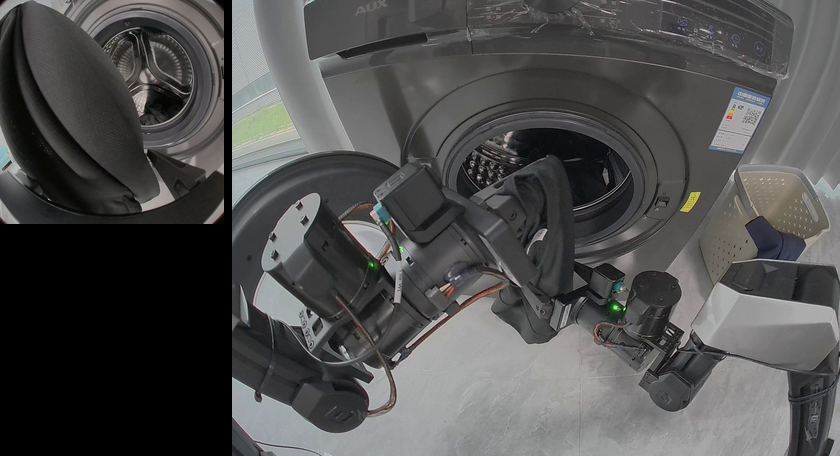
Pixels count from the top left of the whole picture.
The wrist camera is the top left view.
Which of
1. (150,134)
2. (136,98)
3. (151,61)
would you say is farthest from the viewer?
(136,98)

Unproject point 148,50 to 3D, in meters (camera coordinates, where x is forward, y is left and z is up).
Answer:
(0.278, -0.174, 0.294)

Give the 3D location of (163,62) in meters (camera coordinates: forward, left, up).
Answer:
(0.276, -0.243, 0.232)

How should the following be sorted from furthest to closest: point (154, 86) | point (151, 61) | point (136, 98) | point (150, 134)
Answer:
1. point (136, 98)
2. point (154, 86)
3. point (151, 61)
4. point (150, 134)

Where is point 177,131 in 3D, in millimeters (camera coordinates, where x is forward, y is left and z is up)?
(141, -152, -45)

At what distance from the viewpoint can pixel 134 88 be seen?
418 millimetres

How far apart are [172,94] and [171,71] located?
0.391ft

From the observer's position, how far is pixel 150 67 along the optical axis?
0.306 m

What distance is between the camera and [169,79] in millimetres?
297

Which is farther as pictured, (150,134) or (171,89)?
(171,89)

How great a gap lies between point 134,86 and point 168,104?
0.214 m

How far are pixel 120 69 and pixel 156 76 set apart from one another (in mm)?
208

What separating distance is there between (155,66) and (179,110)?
229mm

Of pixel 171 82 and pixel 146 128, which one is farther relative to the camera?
pixel 171 82

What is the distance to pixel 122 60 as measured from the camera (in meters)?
0.387

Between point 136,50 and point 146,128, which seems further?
point 136,50

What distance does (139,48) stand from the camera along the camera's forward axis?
0.964 ft

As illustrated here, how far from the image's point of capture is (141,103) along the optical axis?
45.4cm

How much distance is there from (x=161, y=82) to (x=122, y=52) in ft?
0.870

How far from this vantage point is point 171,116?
0.896 feet

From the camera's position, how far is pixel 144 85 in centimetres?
38.0

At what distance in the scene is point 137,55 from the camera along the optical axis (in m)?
0.313

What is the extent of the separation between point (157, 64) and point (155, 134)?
0.315 m
